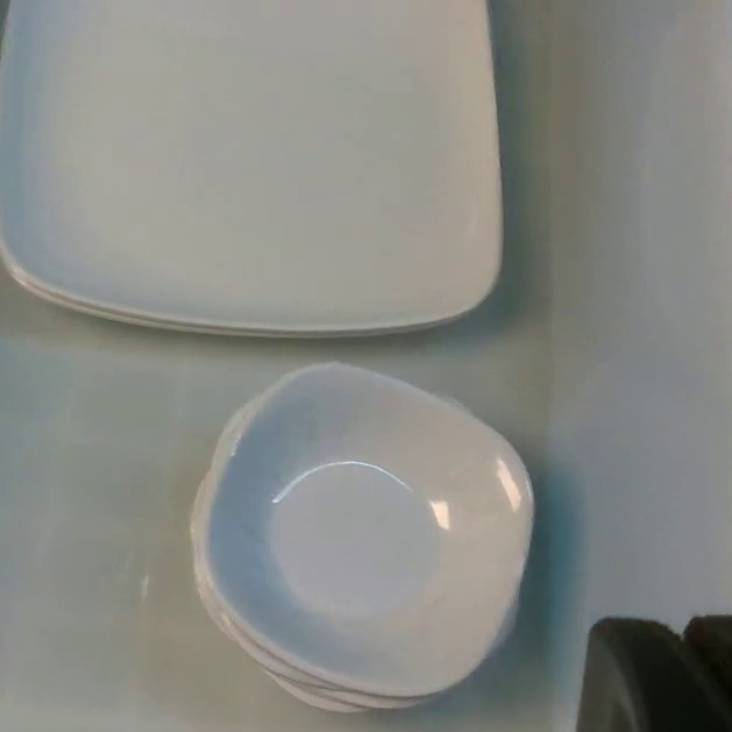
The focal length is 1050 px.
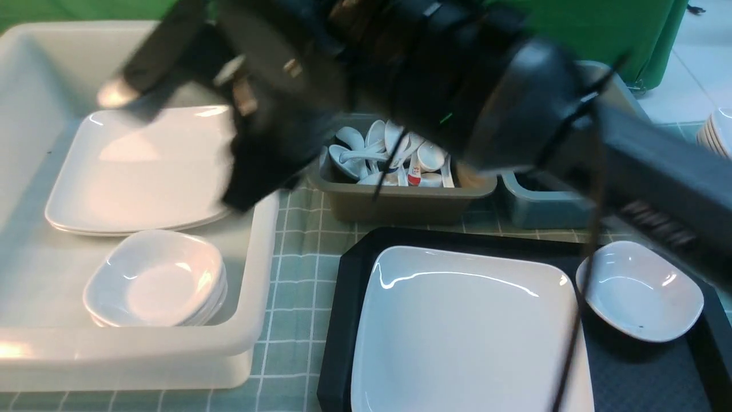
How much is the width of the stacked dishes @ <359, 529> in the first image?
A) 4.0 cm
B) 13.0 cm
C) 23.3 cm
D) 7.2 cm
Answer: B)
